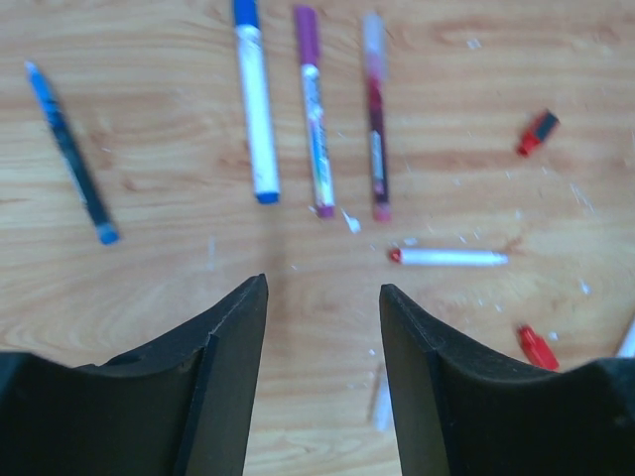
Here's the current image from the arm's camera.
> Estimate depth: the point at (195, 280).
24.4 centimeters
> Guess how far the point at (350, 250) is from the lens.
25.8 centimeters
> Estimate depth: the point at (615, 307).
28.3 centimeters
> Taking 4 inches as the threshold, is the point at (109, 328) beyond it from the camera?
yes
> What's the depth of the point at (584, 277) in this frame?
28.1 centimeters
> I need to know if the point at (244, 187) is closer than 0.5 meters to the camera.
yes
